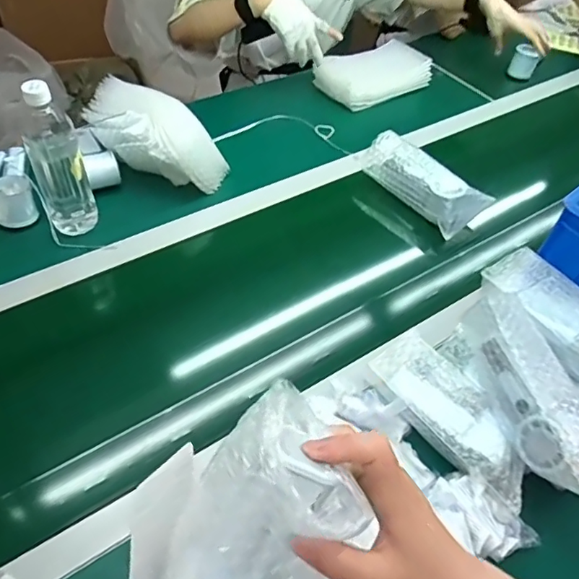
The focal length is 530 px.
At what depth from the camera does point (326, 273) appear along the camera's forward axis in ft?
3.386

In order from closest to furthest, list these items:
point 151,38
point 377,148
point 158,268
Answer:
point 377,148 → point 158,268 → point 151,38

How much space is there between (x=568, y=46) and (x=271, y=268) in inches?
38.90

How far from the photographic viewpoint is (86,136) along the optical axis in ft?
2.920

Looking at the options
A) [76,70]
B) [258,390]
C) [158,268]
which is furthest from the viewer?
[76,70]

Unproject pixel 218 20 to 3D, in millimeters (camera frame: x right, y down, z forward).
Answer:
(-137, -520, 1018)

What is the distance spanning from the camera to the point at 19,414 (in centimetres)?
88.2

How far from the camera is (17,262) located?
0.738m

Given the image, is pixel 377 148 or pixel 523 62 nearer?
pixel 377 148

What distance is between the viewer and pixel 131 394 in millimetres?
1032

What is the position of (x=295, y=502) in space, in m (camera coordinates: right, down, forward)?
(0.003, 0.102, 0.252)

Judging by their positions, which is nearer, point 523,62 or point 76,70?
point 523,62

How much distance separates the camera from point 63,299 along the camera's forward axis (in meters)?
0.882

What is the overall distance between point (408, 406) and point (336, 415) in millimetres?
82

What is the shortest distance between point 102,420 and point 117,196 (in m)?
0.442

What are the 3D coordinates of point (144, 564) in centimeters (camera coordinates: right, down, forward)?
(-8.2, 15.5, 29.7)

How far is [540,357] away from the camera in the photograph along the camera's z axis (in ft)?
1.817

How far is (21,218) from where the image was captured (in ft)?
2.557

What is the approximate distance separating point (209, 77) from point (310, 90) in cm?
51.8

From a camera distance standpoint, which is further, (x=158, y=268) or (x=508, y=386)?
(x=158, y=268)

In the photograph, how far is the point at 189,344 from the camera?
1.061 m

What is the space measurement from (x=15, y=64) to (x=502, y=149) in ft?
4.659

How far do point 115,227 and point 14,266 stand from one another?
5.97 inches
